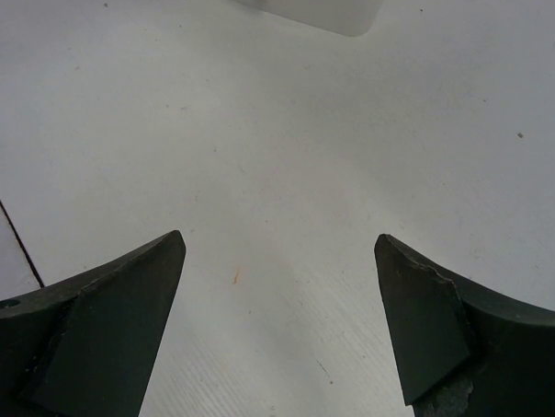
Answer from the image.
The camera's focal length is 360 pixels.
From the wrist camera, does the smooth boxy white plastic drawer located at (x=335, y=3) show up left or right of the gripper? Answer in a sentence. To bring the tool in line with the smooth boxy white plastic drawer, nudge it right.
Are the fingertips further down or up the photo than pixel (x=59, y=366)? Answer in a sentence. The fingertips are further up in the photo.
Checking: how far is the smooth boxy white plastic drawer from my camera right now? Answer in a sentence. Measured from the camera, the smooth boxy white plastic drawer is 413mm away.
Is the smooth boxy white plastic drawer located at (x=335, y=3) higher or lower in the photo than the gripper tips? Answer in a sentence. In the photo, the smooth boxy white plastic drawer located at (x=335, y=3) appears higher than the gripper tips.
